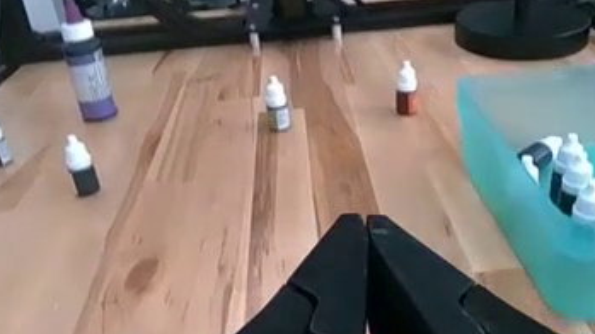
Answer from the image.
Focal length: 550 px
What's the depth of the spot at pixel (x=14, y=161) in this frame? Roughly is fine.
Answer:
50 cm.
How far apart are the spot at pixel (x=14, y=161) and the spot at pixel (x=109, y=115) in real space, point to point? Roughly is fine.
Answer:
10 cm.
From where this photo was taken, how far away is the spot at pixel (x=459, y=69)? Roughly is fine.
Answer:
59 cm.
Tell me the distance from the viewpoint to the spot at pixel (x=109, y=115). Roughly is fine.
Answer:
56 cm.
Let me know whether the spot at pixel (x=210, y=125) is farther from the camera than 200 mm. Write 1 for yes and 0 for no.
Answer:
1
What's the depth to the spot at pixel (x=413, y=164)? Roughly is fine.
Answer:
43 cm.
